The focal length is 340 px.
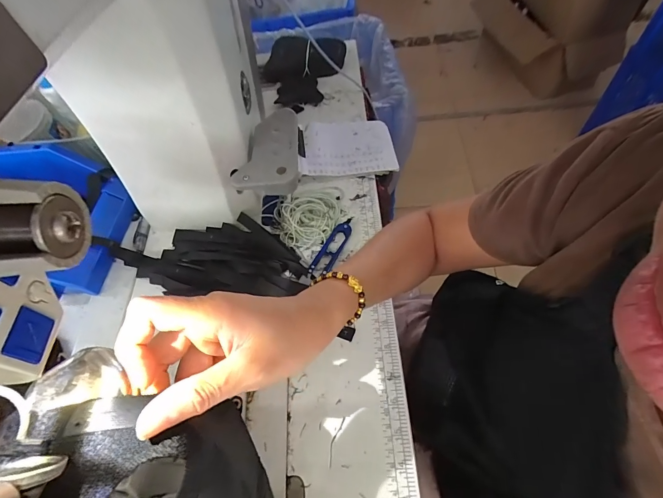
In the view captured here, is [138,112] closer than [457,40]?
Yes

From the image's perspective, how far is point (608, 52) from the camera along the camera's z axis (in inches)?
49.33

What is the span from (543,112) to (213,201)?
4.991 ft

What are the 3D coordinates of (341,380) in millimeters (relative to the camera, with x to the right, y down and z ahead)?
(10, 134, 344)

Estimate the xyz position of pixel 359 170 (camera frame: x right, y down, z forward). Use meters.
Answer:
(0.038, -0.107, 0.465)

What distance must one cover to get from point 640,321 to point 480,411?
34.5cm

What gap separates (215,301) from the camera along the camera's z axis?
187 mm

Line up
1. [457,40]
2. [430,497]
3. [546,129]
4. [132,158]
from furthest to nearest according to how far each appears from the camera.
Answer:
[457,40], [546,129], [430,497], [132,158]

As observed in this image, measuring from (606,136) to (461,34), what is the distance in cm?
175.8

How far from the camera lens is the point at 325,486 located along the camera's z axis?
29.9 centimetres

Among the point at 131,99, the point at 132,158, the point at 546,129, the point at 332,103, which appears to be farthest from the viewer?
the point at 546,129

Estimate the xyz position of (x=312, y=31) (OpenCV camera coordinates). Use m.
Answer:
(-0.058, -0.670, 1.045)

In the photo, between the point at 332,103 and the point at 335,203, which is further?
the point at 332,103

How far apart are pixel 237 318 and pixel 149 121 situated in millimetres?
216

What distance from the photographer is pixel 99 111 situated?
28.8cm

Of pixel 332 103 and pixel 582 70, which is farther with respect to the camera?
pixel 582 70

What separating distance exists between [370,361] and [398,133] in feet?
1.959

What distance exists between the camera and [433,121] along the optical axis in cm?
141.1

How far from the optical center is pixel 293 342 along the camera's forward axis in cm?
20.4

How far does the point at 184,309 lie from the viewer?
0.596 ft

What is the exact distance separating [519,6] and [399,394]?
1.552 m

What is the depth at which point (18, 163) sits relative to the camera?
414 mm

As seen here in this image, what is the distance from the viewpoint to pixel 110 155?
0.331m
